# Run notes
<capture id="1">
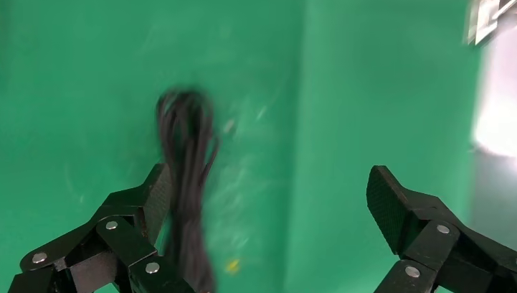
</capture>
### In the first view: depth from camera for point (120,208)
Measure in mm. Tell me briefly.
About 114 mm.

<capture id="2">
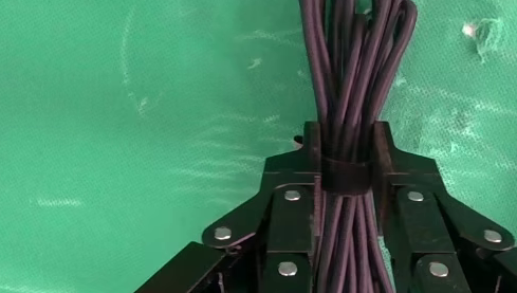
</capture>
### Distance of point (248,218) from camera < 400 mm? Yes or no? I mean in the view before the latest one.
yes

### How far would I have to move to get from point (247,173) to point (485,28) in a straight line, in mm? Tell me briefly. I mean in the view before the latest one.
Roughly 204 mm.

